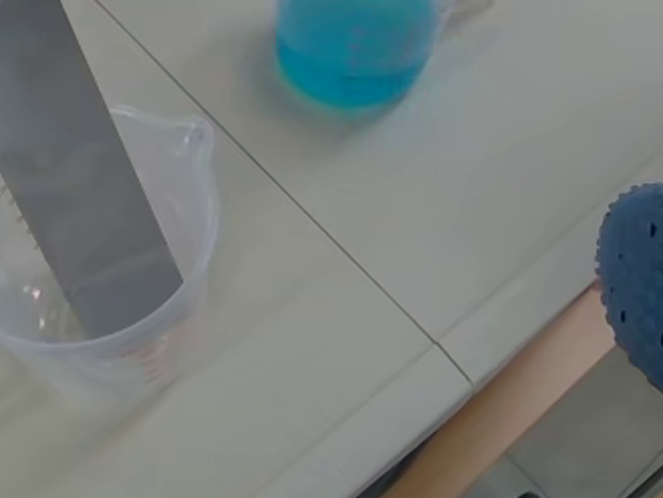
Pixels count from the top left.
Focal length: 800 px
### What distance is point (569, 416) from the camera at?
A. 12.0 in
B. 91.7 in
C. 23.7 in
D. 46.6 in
D. 46.6 in

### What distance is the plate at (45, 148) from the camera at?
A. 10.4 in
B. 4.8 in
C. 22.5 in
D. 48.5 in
A. 10.4 in

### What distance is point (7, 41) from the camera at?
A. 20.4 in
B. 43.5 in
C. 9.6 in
C. 9.6 in

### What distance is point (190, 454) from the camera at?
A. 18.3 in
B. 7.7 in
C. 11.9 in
C. 11.9 in

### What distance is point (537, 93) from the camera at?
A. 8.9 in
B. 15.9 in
B. 15.9 in

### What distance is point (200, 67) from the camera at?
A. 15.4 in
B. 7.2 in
A. 15.4 in

